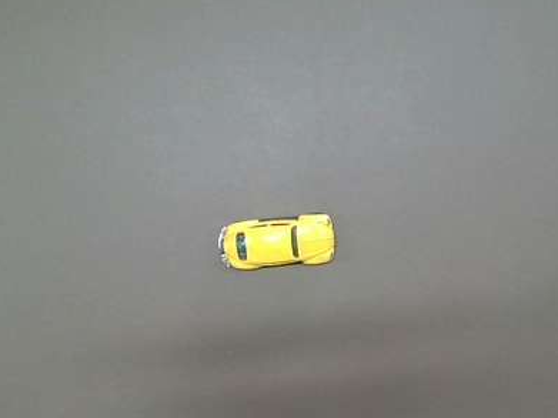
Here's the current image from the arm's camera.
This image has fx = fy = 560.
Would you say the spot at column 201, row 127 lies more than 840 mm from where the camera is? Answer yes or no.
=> no
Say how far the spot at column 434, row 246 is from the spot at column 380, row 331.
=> 100 mm
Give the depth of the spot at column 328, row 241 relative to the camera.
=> 522 mm
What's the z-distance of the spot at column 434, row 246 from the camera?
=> 539 mm
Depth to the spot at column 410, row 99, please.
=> 538 mm
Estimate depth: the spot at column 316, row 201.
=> 543 mm
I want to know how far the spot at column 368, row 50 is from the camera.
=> 539 mm
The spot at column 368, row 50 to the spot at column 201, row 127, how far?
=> 175 mm
